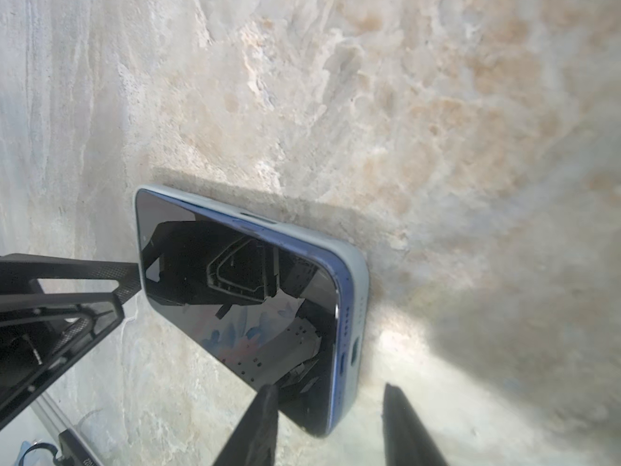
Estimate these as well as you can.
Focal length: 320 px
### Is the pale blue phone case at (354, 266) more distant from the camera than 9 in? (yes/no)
no

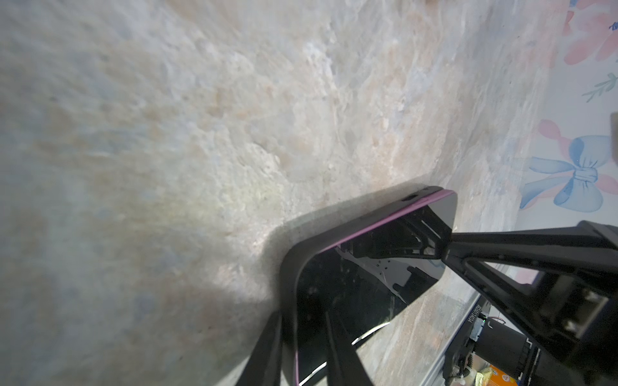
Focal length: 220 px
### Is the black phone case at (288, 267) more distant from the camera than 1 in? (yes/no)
yes

